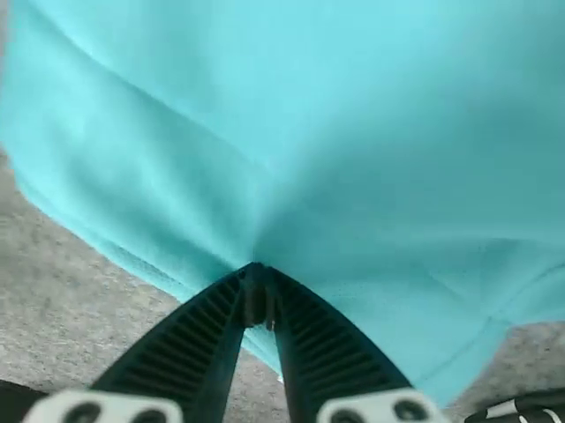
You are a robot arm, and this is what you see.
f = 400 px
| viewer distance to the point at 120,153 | 125 millimetres |
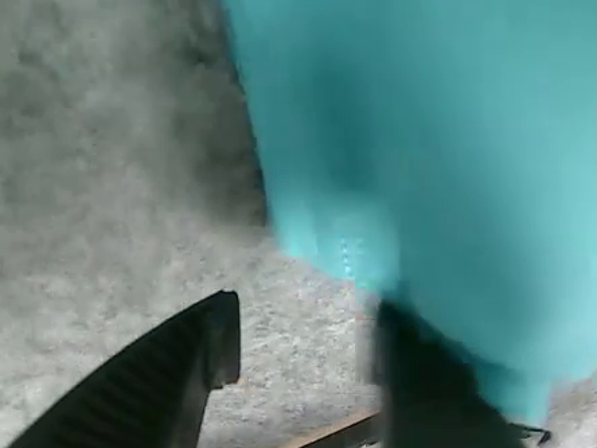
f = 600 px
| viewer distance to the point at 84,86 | 99 millimetres |
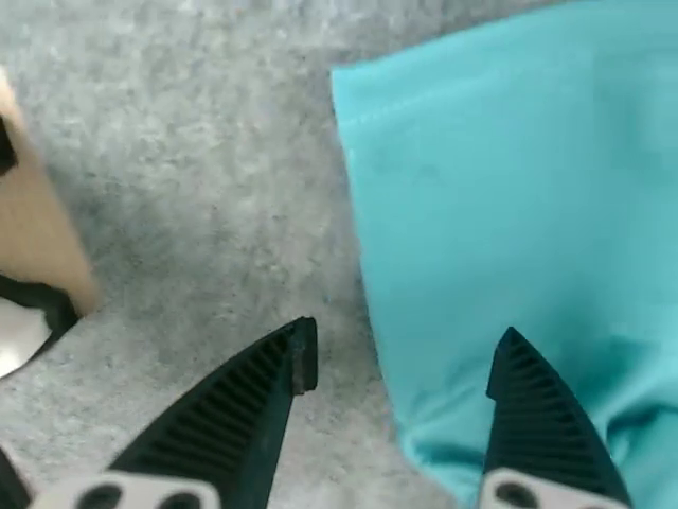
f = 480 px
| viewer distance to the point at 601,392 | 139 millimetres |
